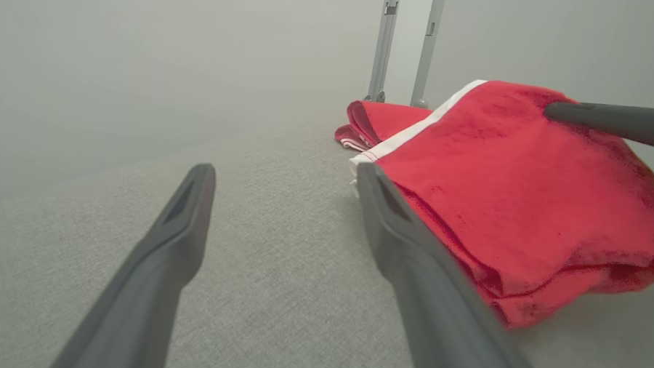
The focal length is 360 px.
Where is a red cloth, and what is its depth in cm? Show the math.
Position in the image: (561, 222)
Opposite edges: (461, 97), (613, 292)
Apparent span = √((613 − 461)² + (292 − 97)²) = 247 px
True span ≈ 15.6 cm
Depth = focal length × true span ÷ apparent span = 360 × 15.6 ÷ 247 = 22.7 cm
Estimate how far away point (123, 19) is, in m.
0.56
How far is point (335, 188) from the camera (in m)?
0.32
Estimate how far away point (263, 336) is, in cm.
18.5
